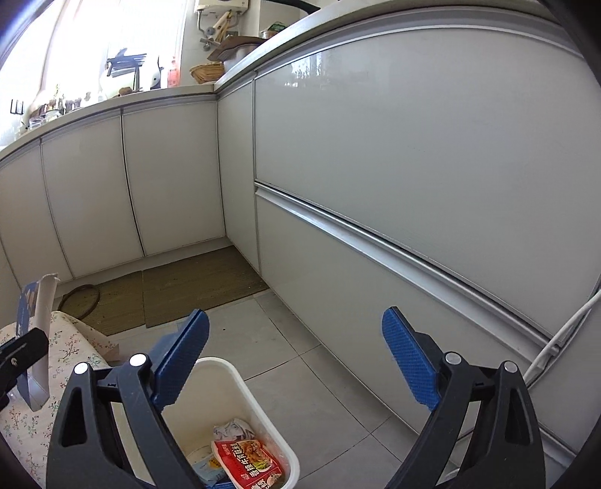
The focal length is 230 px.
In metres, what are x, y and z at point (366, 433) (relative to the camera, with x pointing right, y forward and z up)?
(0.158, 0.380, -0.412)

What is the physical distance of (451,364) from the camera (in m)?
0.06

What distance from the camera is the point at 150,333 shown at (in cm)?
61.1

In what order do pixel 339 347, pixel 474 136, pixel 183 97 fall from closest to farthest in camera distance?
pixel 474 136
pixel 339 347
pixel 183 97

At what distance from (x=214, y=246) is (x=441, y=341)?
3.313 ft

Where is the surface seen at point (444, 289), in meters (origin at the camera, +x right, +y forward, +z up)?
(0.179, 0.234, -0.048)

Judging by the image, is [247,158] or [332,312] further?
[247,158]

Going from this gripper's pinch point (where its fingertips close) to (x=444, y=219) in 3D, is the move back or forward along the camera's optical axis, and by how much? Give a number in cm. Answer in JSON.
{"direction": "forward", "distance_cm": 8.8}

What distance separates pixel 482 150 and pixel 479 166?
17 millimetres

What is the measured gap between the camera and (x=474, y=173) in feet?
0.56

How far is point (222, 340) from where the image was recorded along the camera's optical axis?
62.4cm

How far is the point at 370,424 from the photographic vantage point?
1.311 feet

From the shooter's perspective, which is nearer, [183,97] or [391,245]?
[391,245]

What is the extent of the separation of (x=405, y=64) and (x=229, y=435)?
2.104 ft

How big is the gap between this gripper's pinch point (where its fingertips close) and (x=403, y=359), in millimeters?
66

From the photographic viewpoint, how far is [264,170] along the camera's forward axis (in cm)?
55.8

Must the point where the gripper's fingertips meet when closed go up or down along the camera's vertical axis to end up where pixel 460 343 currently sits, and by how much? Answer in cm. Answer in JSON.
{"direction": "down", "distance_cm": 8.1}

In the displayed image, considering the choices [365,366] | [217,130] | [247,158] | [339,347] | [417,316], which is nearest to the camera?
[417,316]

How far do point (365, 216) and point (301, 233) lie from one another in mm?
184

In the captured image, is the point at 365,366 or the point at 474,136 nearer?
the point at 474,136

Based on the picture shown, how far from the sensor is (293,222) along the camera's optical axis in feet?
1.62

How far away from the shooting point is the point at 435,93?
0.570 feet

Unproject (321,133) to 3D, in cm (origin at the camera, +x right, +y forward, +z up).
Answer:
(4.3, 34.9, 19.1)

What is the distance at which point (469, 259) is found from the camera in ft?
0.65

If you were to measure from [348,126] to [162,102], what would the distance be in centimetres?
77.6

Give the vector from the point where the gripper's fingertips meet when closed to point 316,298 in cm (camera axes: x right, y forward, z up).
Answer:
(4.4, 36.5, -6.9)

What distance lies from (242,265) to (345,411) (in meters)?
0.72
